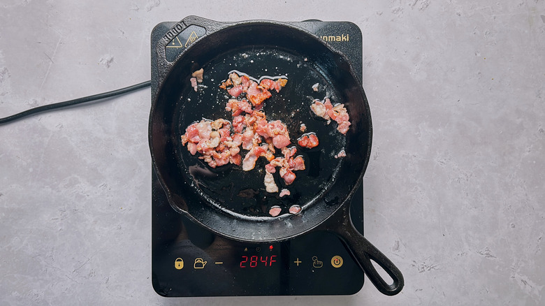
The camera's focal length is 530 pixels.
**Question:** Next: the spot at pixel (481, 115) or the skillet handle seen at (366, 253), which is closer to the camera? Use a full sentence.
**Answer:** In this photo, of the spot at pixel (481, 115) and the skillet handle seen at (366, 253), the one closer to the camera is the skillet handle seen at (366, 253).

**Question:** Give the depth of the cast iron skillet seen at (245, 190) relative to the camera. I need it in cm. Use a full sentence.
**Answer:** Looking through the camera, the cast iron skillet seen at (245, 190) is about 67.8 centimeters away.

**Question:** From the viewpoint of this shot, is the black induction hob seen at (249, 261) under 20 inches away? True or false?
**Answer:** false

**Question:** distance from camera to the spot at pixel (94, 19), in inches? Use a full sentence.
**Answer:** In this image, the depth of the spot at pixel (94, 19) is roughly 28.4 inches.

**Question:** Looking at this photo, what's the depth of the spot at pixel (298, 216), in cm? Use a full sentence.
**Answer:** The depth of the spot at pixel (298, 216) is 67.7 centimeters.

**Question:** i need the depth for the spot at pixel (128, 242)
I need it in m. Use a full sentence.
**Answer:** In this image, the depth of the spot at pixel (128, 242) is roughly 0.717 meters.

